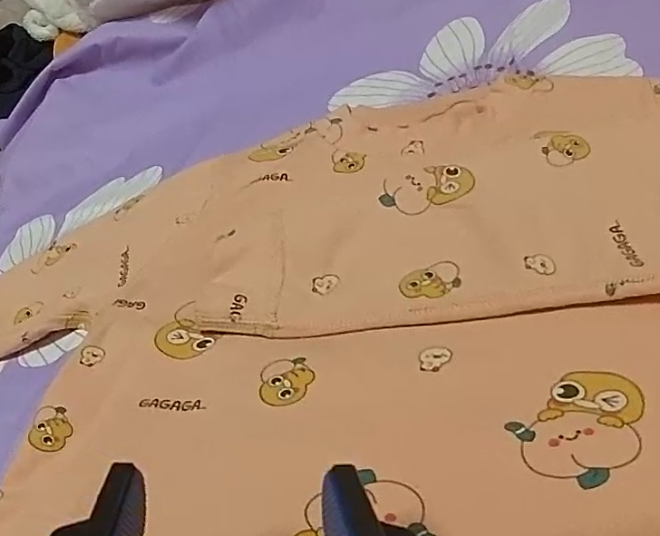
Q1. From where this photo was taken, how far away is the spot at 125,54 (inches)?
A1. about 22.1 inches

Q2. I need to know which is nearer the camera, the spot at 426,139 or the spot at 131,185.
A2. the spot at 426,139

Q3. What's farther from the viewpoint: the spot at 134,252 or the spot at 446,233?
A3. the spot at 134,252

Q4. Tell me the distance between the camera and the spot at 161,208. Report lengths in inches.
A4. about 13.8 inches

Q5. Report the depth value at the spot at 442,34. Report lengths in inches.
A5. about 16.5 inches

